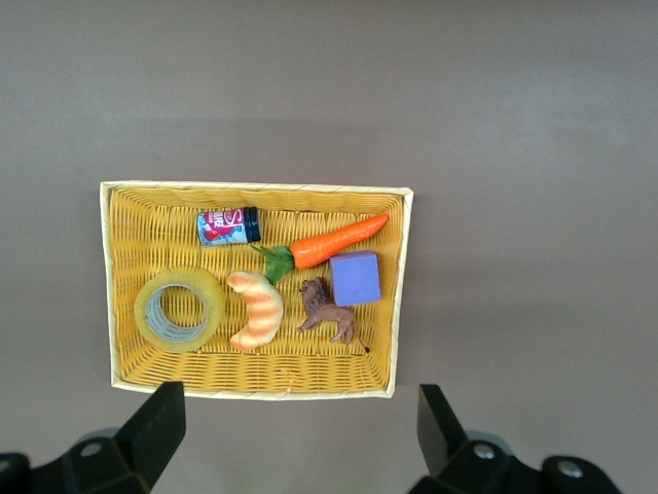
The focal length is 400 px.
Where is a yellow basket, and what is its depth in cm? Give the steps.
Pixel: (257, 190)
Endpoints: (107, 287), (400, 295)
Size in the image = sqrt((400 - 107)^2 + (295 - 287)^2) = 293 px
Actual size ≈ 36.5 cm
Distance from the camera = focal length * actual size / size in the image = 400 * 36.5 / 293 = 49.8 cm
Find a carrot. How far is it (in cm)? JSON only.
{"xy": [329, 242], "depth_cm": 53.4}
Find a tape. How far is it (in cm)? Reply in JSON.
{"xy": [179, 310], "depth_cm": 57.5}
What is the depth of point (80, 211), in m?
0.551
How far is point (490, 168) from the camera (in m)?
0.567
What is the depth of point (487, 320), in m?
0.599
